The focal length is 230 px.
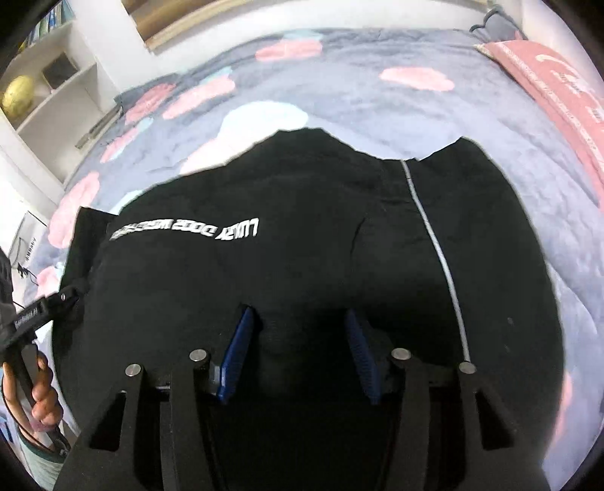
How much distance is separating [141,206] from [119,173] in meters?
0.24

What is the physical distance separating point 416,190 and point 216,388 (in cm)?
15.8

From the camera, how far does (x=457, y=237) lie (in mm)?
116

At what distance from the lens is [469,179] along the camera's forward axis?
132mm

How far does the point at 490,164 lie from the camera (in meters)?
0.13

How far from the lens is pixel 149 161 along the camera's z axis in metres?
0.29

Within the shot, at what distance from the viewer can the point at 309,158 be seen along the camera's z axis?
16.2cm

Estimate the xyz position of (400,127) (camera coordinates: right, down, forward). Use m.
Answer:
(0.103, -0.132, 0.201)

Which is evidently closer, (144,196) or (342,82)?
(144,196)

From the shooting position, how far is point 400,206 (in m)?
0.14

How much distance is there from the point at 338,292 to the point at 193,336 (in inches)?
3.08

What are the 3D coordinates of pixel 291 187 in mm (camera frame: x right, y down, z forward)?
(-6, -42, 145)

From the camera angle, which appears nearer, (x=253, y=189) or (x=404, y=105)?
(x=253, y=189)

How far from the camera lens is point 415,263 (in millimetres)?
113

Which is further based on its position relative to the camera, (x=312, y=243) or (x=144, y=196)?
(x=144, y=196)

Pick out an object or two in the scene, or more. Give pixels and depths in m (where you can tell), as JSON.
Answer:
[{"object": "lettering", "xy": [190, 227], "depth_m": 0.141}, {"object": "shelf", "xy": [45, 94]}]

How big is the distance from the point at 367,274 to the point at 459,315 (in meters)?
0.05

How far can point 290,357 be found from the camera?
0.324 ft
